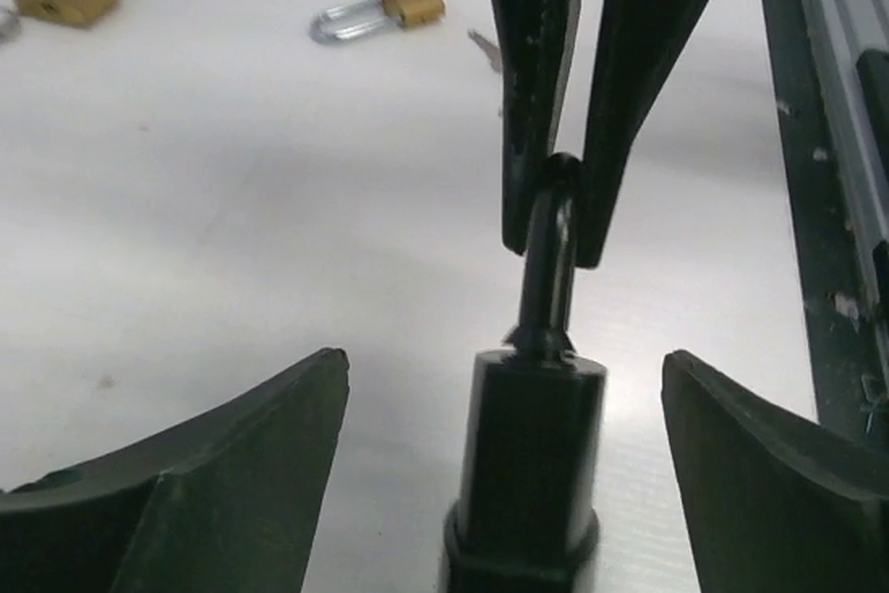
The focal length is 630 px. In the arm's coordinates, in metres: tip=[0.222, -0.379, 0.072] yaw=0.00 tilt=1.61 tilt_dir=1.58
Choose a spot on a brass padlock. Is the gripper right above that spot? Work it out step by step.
Brass padlock: at (407, 7)
Going straight down, the gripper lands at: (501, 363)
Offset right in the picture ~ -0.052 m
Offset up in the picture ~ 0.259 m
Picture right, in the arm's axes = (cos(yaw), sin(yaw)) = (cos(0.00), sin(0.00)) = (1.000, 0.000)
Picture up, in the arm's axes = (-sin(yaw), cos(yaw)) = (0.000, 1.000)
Move = offset right * picture right + offset up * picture up = -0.052 * (1.000, 0.000) + 0.259 * (0.000, 1.000) = (-0.052, 0.259) m
Target = tip + move = (0.222, -0.379) + (-0.052, 0.259) = (0.170, -0.120) m
Length of the move = sqrt((-0.052)**2 + 0.259**2) = 0.264 m
Lined up (within 0.02 m)? 0.264 >= 0.02, so no
